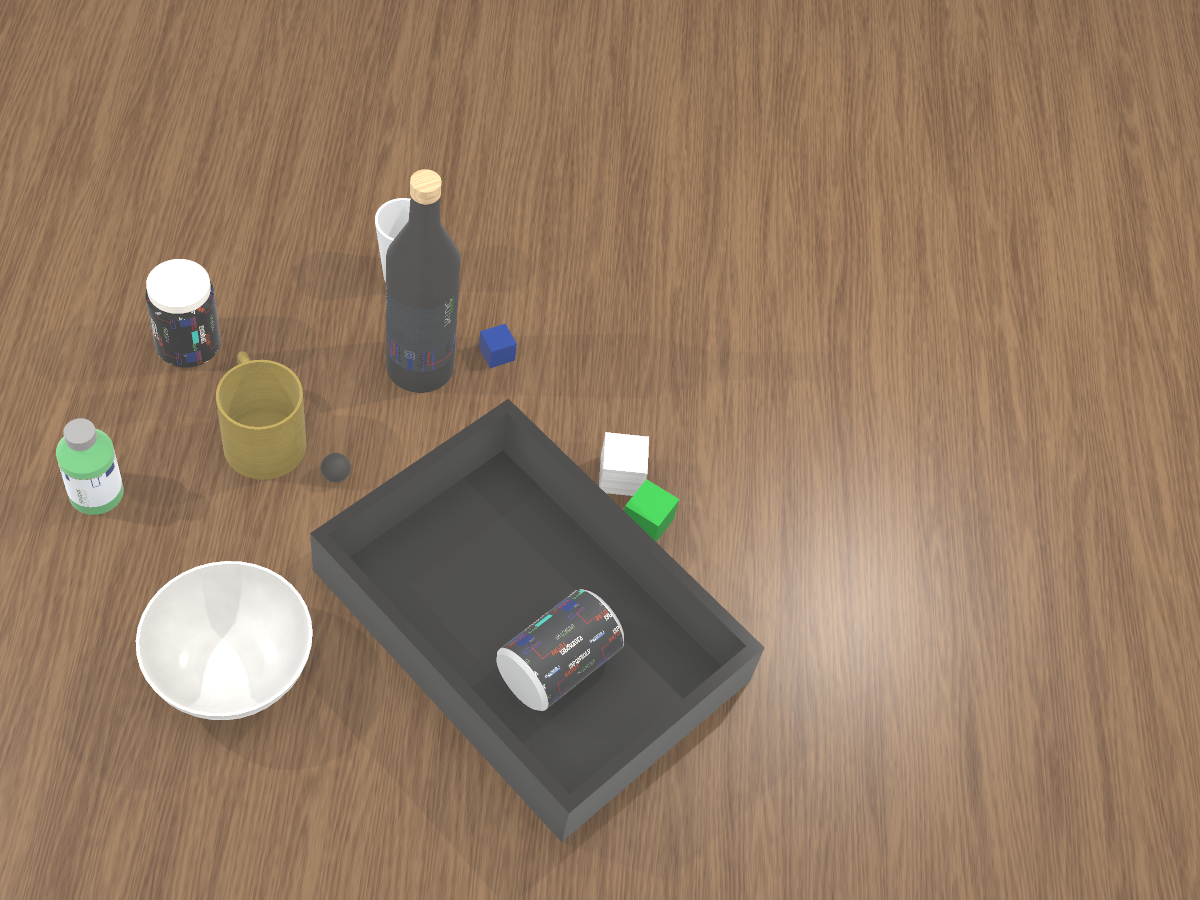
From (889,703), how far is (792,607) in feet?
0.460

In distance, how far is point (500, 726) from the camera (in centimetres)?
152.1

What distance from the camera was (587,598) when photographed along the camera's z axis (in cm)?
160.6

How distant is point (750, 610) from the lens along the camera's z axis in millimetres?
1704

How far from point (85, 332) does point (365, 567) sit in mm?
431

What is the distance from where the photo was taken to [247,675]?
159.7cm

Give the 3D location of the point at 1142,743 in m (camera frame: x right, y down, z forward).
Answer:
(0.554, 0.300, 1.669)

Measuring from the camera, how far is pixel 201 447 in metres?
1.740

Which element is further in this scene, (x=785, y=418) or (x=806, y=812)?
(x=785, y=418)

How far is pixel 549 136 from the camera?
80.53 inches

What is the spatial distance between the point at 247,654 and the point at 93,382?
1.234 feet

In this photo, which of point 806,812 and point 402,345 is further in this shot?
point 402,345

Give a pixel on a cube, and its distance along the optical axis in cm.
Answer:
(497, 345), 181.8 cm

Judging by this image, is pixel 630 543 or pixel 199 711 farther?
pixel 630 543

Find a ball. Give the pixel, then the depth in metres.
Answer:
(335, 467), 1.710 metres

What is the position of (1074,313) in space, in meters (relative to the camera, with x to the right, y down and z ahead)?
(0.575, -0.165, 1.980)

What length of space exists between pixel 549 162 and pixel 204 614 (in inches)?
28.96

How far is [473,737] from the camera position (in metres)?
1.573

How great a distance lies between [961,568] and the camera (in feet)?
5.777
